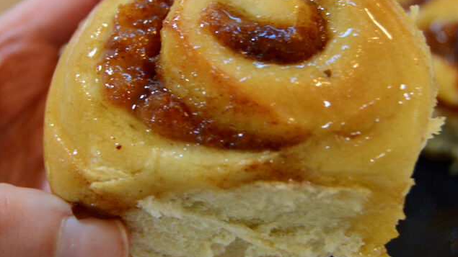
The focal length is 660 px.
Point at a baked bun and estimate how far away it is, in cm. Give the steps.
Location: (242, 106)
Edges: (47, 115), (435, 94)
Size in pixels = sqrt((435 - 47)**2 + (115 - 94)**2) = 389 px
Actual size ~ 8.0 cm
Distance from the camera = focal length * actual size / size in pixels = 660 * 8.0 / 389 = 13.6 cm
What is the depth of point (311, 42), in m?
0.13
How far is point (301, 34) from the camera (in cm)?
13.3
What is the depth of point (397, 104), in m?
0.13
